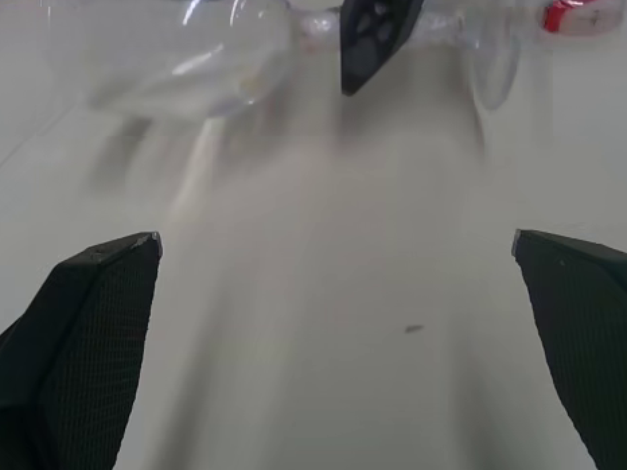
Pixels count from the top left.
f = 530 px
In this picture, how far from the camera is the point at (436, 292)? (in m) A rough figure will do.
approximately 0.18 metres
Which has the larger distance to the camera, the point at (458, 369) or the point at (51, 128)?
the point at (51, 128)
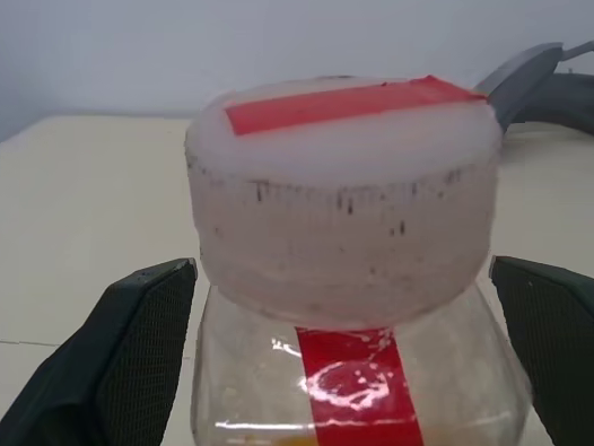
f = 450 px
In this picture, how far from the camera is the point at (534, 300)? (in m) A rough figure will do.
approximately 0.08 metres
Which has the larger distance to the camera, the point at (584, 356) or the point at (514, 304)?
the point at (514, 304)
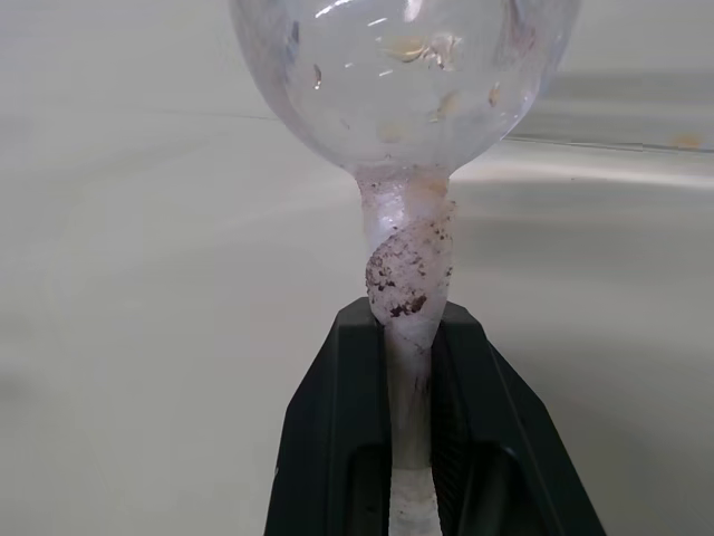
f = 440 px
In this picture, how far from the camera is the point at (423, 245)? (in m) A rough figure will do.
approximately 0.07 metres
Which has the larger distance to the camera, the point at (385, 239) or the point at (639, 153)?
the point at (639, 153)
